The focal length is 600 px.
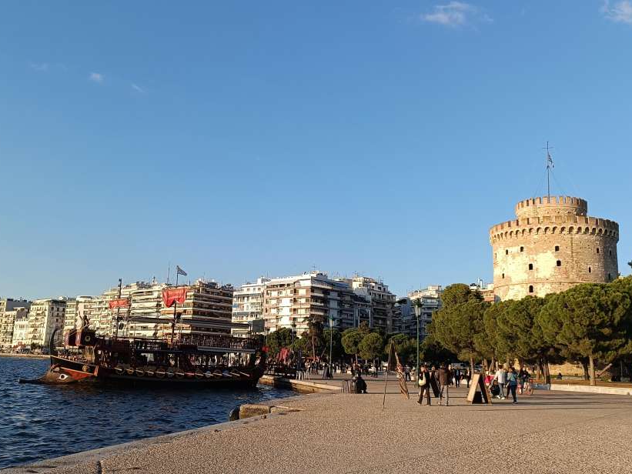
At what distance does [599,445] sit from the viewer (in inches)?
435

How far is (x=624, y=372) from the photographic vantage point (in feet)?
178

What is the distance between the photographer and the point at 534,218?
196 ft

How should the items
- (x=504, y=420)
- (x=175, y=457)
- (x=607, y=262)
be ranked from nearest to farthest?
(x=175, y=457) < (x=504, y=420) < (x=607, y=262)

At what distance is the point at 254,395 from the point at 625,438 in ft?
117

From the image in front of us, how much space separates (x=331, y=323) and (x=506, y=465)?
40652mm

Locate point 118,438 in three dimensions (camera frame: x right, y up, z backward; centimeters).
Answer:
(-708, -726, -2120)

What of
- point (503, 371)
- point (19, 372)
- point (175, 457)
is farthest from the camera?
point (19, 372)

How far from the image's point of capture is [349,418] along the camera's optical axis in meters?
15.3

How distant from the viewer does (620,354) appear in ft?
119

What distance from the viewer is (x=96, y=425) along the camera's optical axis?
24930mm

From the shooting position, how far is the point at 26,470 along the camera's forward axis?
853cm

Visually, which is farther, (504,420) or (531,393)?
(531,393)

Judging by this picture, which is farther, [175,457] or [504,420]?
[504,420]

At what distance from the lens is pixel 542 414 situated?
17.2m

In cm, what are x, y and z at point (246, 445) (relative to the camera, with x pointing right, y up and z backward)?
(-125, -373, -1071)

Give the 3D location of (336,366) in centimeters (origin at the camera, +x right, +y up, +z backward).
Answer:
(237, -1575, -7304)

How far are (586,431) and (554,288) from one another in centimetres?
4753

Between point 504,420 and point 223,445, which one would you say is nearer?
point 223,445

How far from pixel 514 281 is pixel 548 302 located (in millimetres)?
20222

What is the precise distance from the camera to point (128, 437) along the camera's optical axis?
71.1ft

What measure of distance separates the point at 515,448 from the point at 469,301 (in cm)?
4628

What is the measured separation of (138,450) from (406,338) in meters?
68.6
